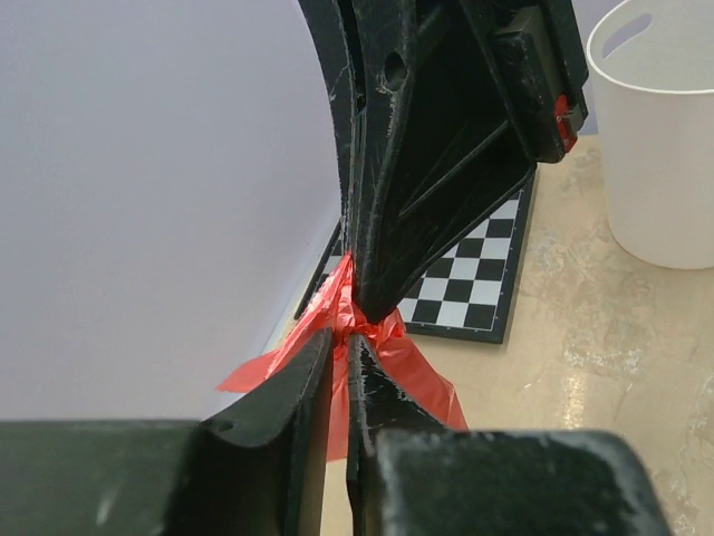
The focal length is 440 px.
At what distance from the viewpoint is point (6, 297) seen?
426mm

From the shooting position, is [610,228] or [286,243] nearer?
[610,228]

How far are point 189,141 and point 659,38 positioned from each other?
563mm

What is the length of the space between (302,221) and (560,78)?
0.664 metres

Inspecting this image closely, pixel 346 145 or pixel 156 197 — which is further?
pixel 156 197

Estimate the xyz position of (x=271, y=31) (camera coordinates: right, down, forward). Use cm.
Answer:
(-14.7, -38.1, 68.7)

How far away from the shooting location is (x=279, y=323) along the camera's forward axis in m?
0.712

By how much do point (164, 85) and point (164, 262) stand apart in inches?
8.86

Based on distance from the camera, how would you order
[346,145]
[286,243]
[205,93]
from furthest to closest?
[286,243] > [205,93] > [346,145]

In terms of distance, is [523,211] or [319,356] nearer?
[319,356]

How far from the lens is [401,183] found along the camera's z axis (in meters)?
0.136

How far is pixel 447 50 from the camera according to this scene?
0.127 m

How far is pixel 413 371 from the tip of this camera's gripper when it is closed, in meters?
0.030

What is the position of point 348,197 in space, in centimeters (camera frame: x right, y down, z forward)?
(-0.5, -2.4, 14.4)

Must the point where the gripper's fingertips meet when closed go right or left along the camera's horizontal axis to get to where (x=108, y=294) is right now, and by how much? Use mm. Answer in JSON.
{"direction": "left", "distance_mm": 292}

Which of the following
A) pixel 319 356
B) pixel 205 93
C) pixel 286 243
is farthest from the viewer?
pixel 286 243

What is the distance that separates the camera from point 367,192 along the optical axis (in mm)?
135

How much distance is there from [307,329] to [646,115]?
36.5 centimetres

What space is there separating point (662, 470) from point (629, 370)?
99 mm

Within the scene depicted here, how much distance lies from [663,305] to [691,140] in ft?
0.647

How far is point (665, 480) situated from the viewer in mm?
387

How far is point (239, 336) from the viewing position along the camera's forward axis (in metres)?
0.671

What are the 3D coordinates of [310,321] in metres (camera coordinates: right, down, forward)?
(-0.018, 0.017, 0.147)

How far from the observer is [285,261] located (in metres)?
0.744

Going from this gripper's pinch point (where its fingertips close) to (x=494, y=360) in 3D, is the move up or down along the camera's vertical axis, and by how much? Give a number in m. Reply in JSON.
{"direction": "down", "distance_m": 0.082}

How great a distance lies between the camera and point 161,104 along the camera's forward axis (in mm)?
545

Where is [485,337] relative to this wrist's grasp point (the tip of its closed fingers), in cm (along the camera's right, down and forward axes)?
(15.4, 5.5, 37.3)
